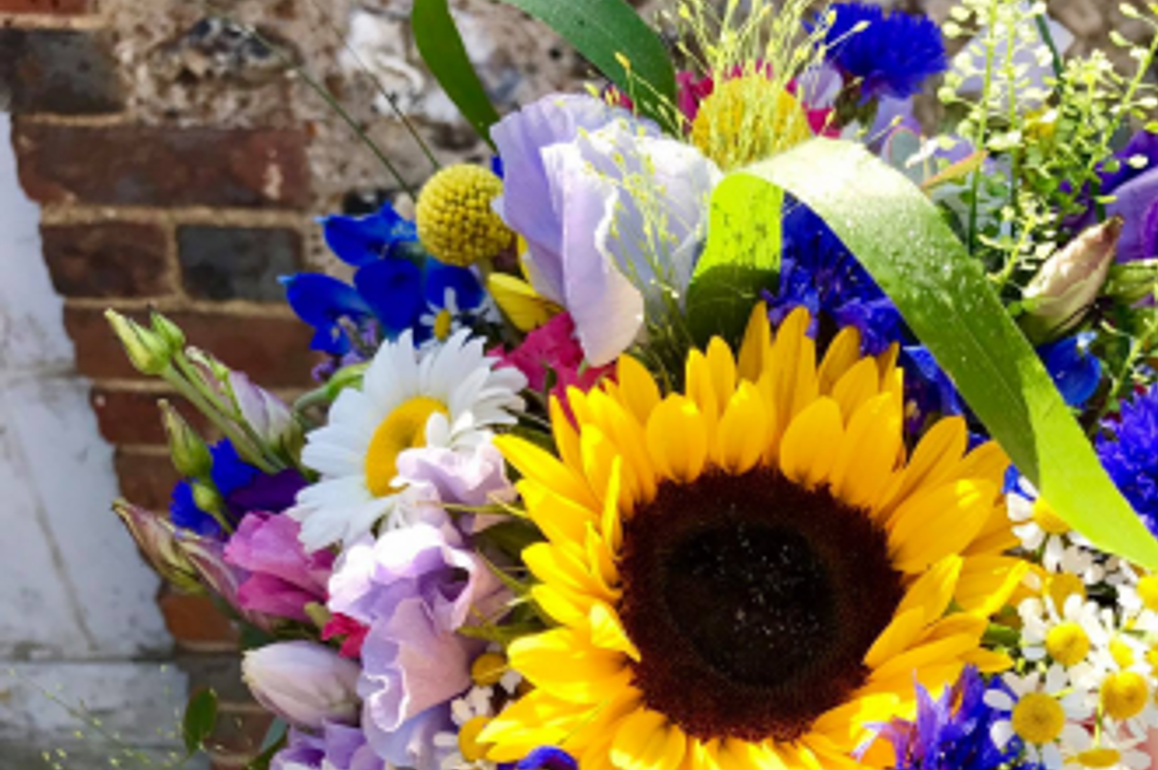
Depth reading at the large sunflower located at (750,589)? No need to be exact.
Approx. 47 centimeters

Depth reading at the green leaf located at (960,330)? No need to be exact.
Approx. 40 centimeters

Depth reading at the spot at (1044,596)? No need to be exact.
Approx. 44 centimeters

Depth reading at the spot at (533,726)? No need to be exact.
Approx. 44 centimeters

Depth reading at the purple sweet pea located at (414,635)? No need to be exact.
Approx. 45 centimeters

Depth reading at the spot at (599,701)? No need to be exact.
Approx. 44 centimeters

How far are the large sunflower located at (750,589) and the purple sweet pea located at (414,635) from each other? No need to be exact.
Approx. 7 centimeters

